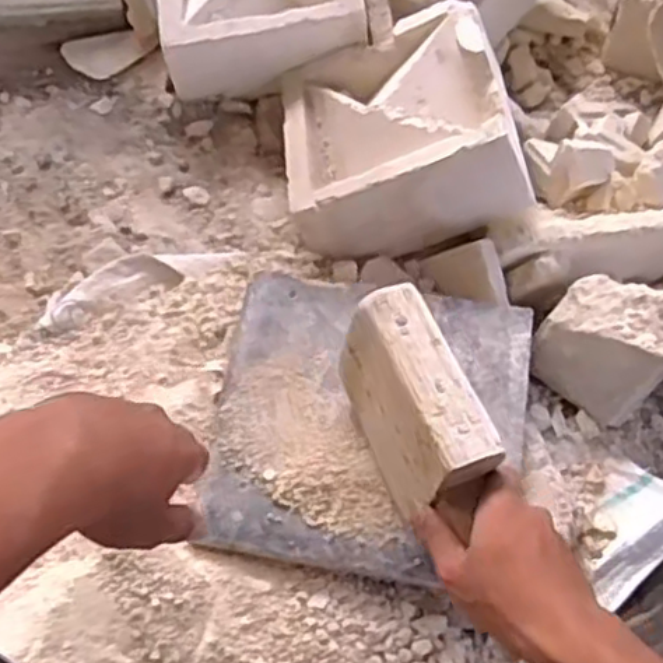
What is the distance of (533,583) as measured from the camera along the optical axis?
507 millimetres

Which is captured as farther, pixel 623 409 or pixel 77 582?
pixel 623 409

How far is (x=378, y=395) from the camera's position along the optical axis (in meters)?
0.623

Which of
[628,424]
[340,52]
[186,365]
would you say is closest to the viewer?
[186,365]

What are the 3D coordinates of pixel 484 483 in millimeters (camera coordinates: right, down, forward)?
(102, 102, 582)

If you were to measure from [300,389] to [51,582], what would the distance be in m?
0.241

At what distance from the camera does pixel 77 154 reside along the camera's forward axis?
88.9 centimetres

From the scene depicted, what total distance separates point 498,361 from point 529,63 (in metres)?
0.401

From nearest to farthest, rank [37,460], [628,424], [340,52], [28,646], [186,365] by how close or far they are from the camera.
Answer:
[37,460]
[28,646]
[186,365]
[628,424]
[340,52]

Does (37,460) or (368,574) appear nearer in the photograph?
(37,460)

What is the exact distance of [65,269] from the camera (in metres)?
0.814

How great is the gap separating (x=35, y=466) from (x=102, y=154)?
0.618 metres

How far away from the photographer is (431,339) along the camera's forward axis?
603 millimetres

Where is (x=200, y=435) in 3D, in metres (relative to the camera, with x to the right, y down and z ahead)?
(-0.104, 0.083, 0.678)

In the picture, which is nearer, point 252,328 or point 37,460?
point 37,460

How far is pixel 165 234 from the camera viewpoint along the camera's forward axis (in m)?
0.829

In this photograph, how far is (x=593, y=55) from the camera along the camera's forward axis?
39.49 inches

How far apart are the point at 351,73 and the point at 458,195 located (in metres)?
0.201

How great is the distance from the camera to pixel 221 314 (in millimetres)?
750

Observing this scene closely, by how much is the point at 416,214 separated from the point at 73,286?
31.5 centimetres

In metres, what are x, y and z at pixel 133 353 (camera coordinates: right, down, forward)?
(-0.169, 0.019, 0.735)

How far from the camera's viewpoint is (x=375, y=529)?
2.118ft

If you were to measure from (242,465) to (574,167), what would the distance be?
418 millimetres
